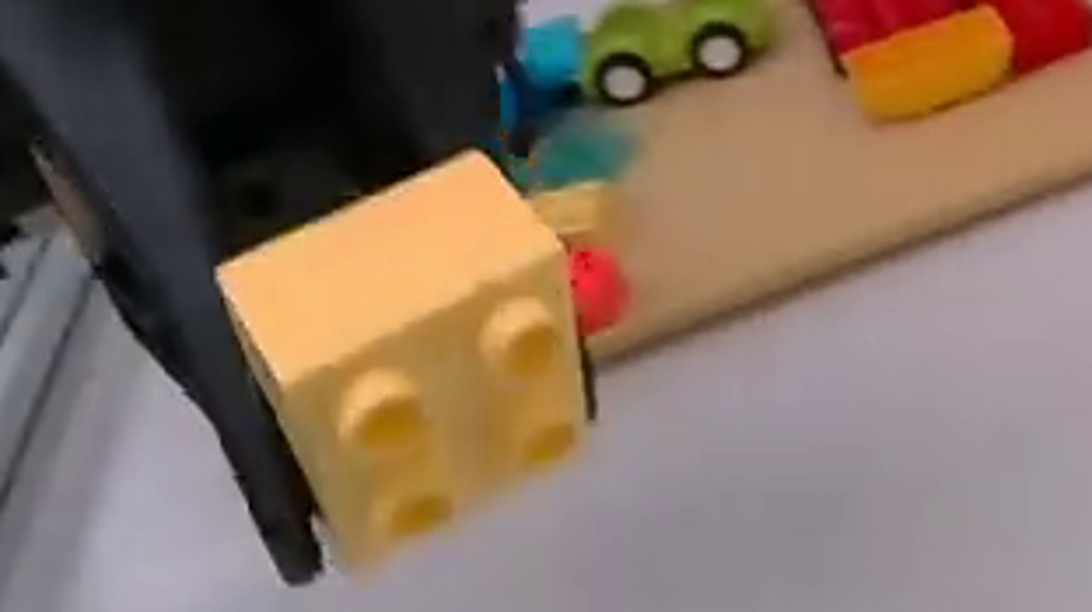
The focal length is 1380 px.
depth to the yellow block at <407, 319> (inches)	5.3
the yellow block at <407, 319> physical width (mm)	31
